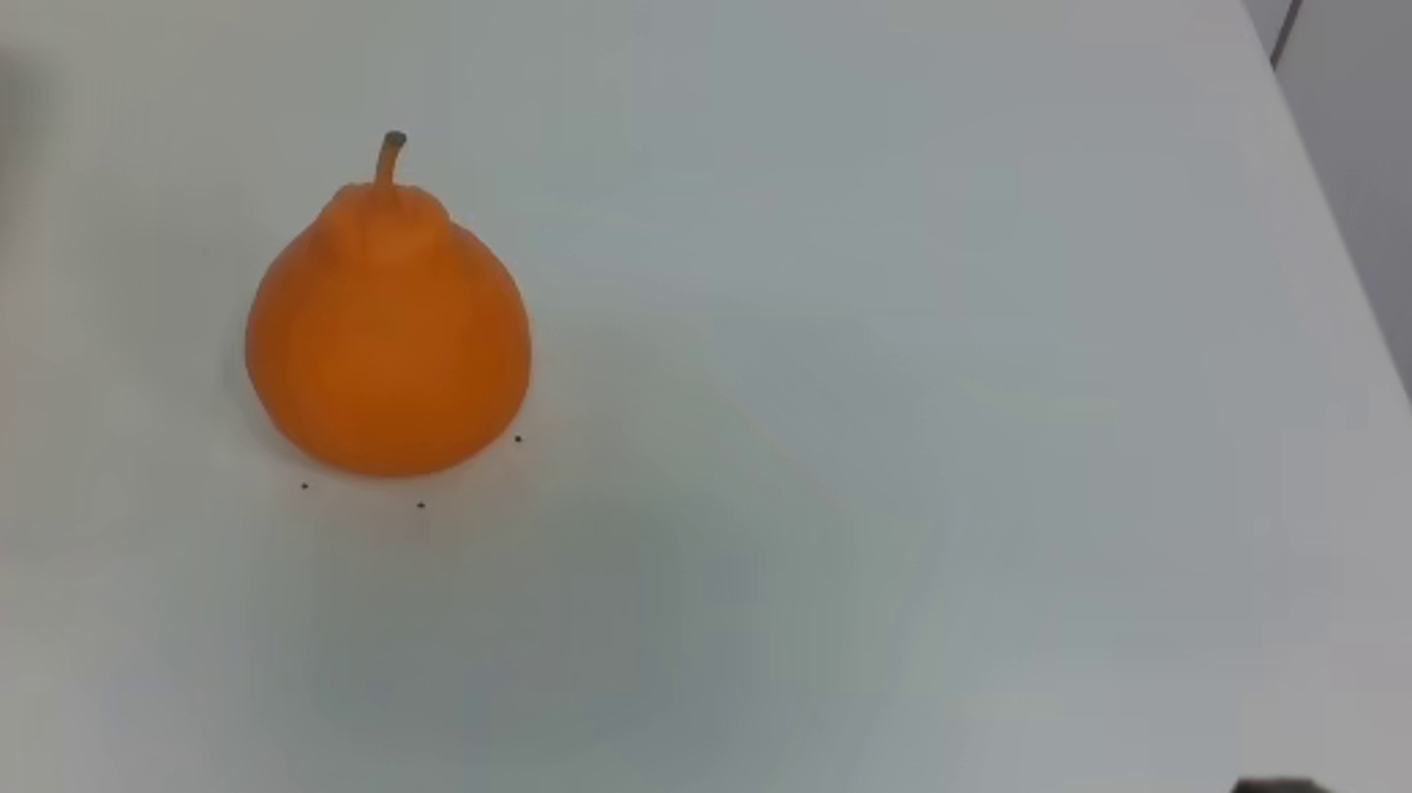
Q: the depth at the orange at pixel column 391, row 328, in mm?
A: 459 mm
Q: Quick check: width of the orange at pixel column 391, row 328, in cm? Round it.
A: 8 cm
